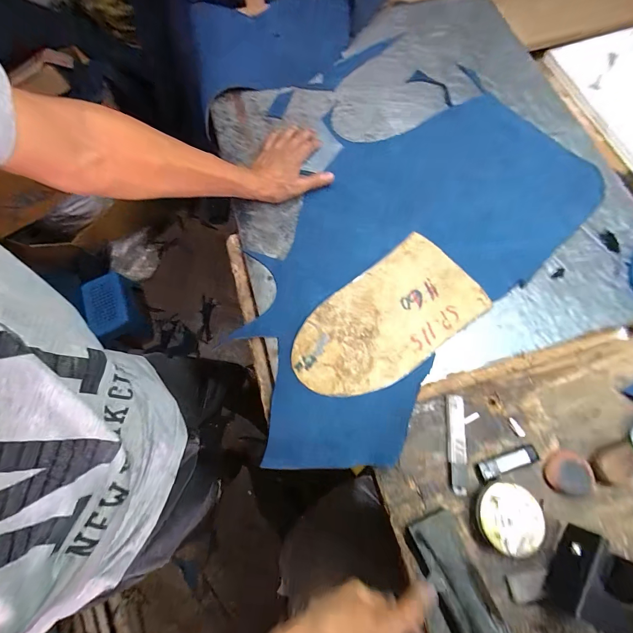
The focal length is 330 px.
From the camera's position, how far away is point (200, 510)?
0.579 meters

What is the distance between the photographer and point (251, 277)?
477mm

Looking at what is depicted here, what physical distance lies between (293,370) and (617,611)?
40.2 centimetres

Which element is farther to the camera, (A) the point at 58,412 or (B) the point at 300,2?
(B) the point at 300,2

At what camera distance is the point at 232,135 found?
1.912 feet

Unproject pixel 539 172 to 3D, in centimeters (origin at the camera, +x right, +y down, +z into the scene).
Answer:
(36.7, -23.7, 53.8)

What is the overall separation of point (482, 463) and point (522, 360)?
14.8cm

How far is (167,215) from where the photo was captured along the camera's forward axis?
1.567 meters

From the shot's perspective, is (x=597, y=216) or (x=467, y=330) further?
(x=597, y=216)

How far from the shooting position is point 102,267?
1.474 metres

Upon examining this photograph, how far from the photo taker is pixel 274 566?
3.638 ft

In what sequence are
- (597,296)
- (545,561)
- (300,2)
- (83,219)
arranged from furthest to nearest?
(83,219) > (300,2) > (597,296) > (545,561)

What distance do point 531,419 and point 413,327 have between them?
7.73 inches

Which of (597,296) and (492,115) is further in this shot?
(492,115)

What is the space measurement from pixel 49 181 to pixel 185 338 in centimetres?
119.2

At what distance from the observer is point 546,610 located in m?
0.378

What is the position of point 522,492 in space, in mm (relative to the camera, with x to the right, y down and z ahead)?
(245, 210, 390)

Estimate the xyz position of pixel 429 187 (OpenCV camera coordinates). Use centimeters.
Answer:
(18.7, -21.3, 54.1)

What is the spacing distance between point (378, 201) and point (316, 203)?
101 millimetres

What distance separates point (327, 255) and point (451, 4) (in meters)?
0.594

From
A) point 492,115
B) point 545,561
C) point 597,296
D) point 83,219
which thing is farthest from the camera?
point 83,219

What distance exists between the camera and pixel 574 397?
450 mm

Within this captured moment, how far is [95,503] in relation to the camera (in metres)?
0.320
